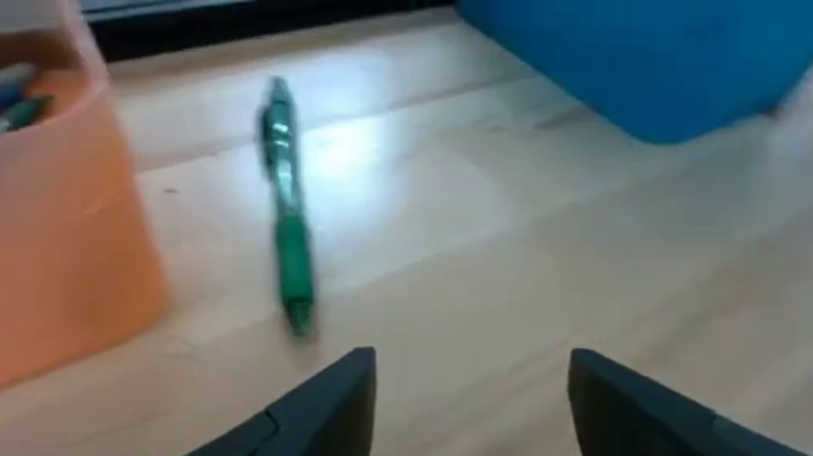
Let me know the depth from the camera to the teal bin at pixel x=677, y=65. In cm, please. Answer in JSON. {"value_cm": 19.5}
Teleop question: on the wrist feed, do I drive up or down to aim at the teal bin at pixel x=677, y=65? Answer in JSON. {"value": "up"}
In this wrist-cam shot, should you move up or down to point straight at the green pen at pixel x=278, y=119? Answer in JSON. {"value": "up"}
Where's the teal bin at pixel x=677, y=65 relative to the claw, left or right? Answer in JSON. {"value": "right"}
